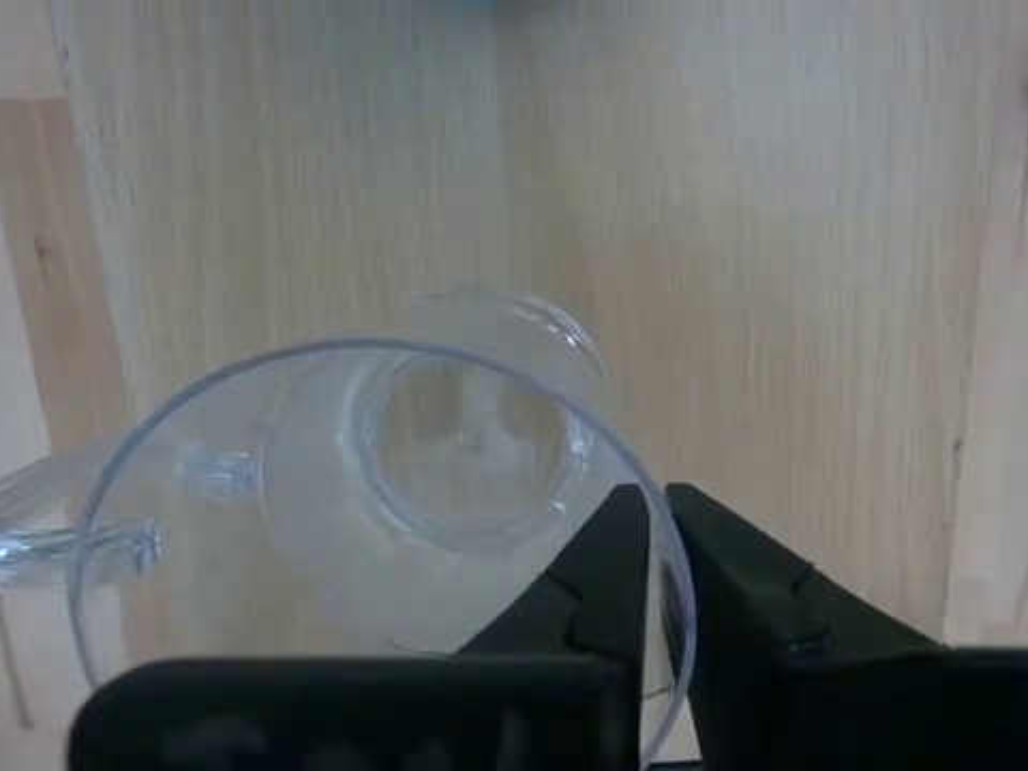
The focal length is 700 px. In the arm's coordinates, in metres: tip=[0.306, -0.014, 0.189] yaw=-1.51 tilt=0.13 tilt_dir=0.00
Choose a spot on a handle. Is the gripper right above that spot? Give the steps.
Handle: pixel (13, 504)
Spot straight below the gripper: (605, 327)
Gap right in the picture ≈ -0.266 m
Gap up in the picture ≈ -0.078 m
Picture right, in the arm's axes = (cos(yaw), sin(yaw)) = (cos(-1.51), sin(-1.51)) = (0.061, -0.998)
Picture up, in the arm's axes = (-sin(yaw), cos(yaw)) = (0.998, 0.061)
Move = gap right × picture right + gap up × picture up = -0.266 × (0.061, -0.998) + (-0.078) × (0.998, 0.061) = (-0.094, 0.261) m
Goal = tip + move = (0.306, -0.014) + (-0.094, 0.261) = (0.212, 0.247) m
Length of the move = √((-0.094)² + 0.261²) = 0.277 m
Lined up (within 0.02 m)? 0.277 ≥ 0.02, so no
